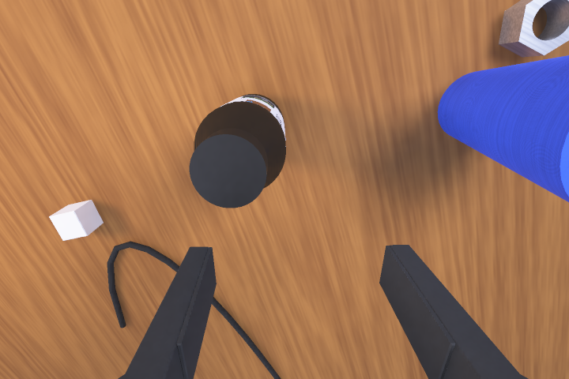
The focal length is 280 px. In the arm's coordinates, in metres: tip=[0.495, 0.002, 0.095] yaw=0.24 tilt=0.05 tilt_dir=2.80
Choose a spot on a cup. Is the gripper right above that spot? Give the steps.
Cup: pixel (534, 122)
Where the gripper would land: (289, 169)
Gap right in the picture ~ 0.095 m
Gap up in the picture ~ 0.048 m
Picture right, in the arm's axes = (cos(yaw), sin(yaw)) = (cos(0.24), sin(0.24)) = (0.971, 0.238)
Picture up, in the arm's axes = (-sin(yaw), cos(yaw)) = (-0.238, 0.971)
Move = gap right * picture right + gap up * picture up = 0.095 * (0.971, 0.238) + 0.048 * (-0.238, 0.971) = (0.081, 0.069) m
Goal = tip + move = (0.495, 0.002) + (0.081, 0.069) = (0.576, 0.071) m
Distance to move = sqrt(0.081**2 + 0.069**2) = 0.106 m
Lined up (within 0.02 m)? 0.106 >= 0.02, so no
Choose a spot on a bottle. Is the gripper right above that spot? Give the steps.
Bottle: pixel (237, 152)
Where the gripper would land: (289, 169)
Gap right in the picture ~ -0.023 m
Gap up in the picture ~ 0.042 m
Picture right, in the arm's axes = (cos(yaw), sin(yaw)) = (cos(0.24), sin(0.24)) = (0.971, 0.238)
Picture up, in the arm's axes = (-sin(yaw), cos(yaw)) = (-0.238, 0.971)
Move = gap right * picture right + gap up * picture up = -0.023 * (0.971, 0.238) + 0.042 * (-0.238, 0.971) = (-0.032, 0.035) m
Goal = tip + move = (0.495, 0.002) + (-0.032, 0.035) = (0.463, 0.037) m
Distance to move = sqrt((-0.032)**2 + 0.035**2) = 0.047 m
Lined up (within 0.02 m)? 0.047 >= 0.02, so no
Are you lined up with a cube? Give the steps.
Cube: pixel (77, 220)
Where the gripper would land: (289, 169)
Gap right in the picture ~ -0.168 m
Gap up in the picture ~ -0.034 m
Picture right, in the arm's axes = (cos(yaw), sin(yaw)) = (cos(0.24), sin(0.24)) = (0.971, 0.238)
Picture up, in the arm's axes = (-sin(yaw), cos(yaw)) = (-0.238, 0.971)
Move = gap right * picture right + gap up * picture up = -0.168 * (0.971, 0.238) + (-0.034) * (-0.238, 0.971) = (-0.155, -0.073) m
Goal = tip + move = (0.495, 0.002) + (-0.155, -0.073) = (0.340, -0.071) m
Distance to move = sqrt((-0.155)**2 + (-0.073)**2) = 0.171 m
Lined up (within 0.02 m)? 0.171 >= 0.02, so no
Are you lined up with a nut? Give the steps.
Nut: pixel (554, 29)
Where the gripper would land: (289, 169)
Gap right in the picture ~ 0.158 m
Gap up in the picture ~ 0.090 m
Picture right, in the arm's axes = (cos(yaw), sin(yaw)) = (cos(0.24), sin(0.24)) = (0.971, 0.238)
Picture up, in the arm's axes = (-sin(yaw), cos(yaw)) = (-0.238, 0.971)
Move = gap right * picture right + gap up * picture up = 0.158 * (0.971, 0.238) + 0.090 * (-0.238, 0.971) = (0.132, 0.125) m
Goal = tip + move = (0.495, 0.002) + (0.132, 0.125) = (0.627, 0.127) m
Distance to move = sqrt(0.132**2 + 0.125**2) = 0.182 m
Lined up (within 0.02 m)? 0.182 >= 0.02, so no
